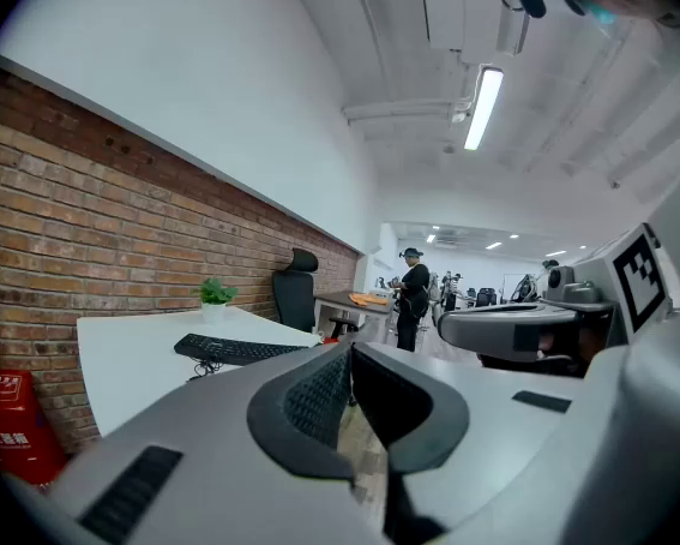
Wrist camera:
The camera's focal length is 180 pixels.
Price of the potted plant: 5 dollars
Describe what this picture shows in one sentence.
A wide-angle view past gripper jaws shows a white desk with a black keyboard and a potted green plant beside a brick wall, with an office chair and a person in dark clothes and a hat further back.
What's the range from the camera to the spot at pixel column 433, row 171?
2.78 meters
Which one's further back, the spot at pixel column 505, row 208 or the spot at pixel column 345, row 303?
the spot at pixel column 505, row 208
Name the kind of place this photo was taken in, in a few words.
An indoor office or lab space
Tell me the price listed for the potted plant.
The potted plant is listed at 5 dollars.
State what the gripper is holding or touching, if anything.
Nothing, it looks empty
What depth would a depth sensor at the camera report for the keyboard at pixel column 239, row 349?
0.54 meters
